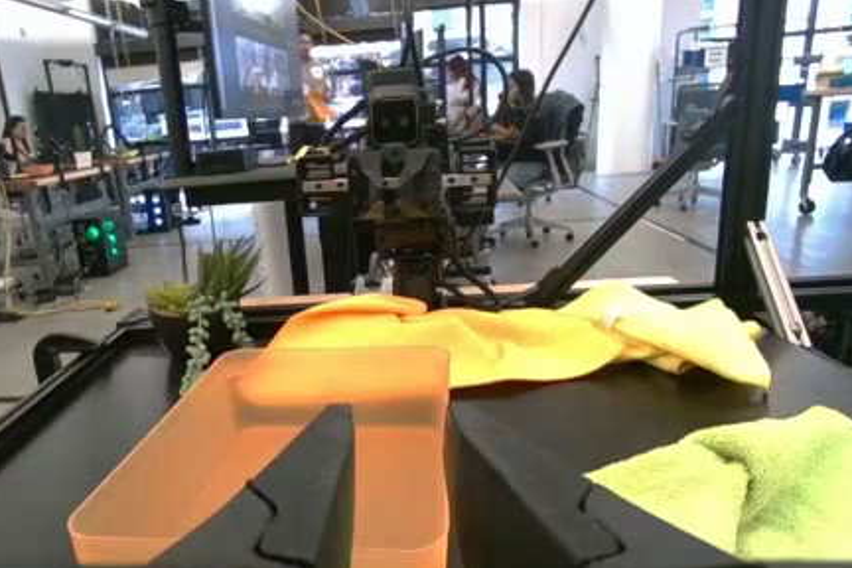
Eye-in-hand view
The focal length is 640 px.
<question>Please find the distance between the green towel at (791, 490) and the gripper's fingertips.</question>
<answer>36.5 cm</answer>
